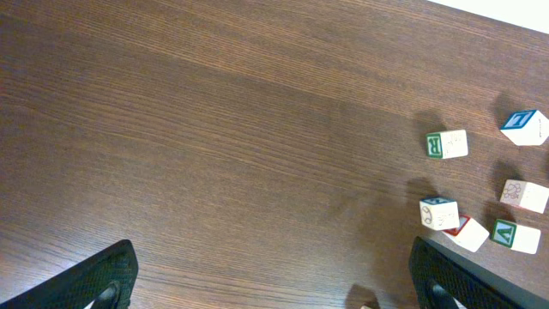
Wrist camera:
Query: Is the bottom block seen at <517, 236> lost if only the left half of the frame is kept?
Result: yes
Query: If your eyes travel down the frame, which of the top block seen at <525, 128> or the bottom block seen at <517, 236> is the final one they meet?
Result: the bottom block
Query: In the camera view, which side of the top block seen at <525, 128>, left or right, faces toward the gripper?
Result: left
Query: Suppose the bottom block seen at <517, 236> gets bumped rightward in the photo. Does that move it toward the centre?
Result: no
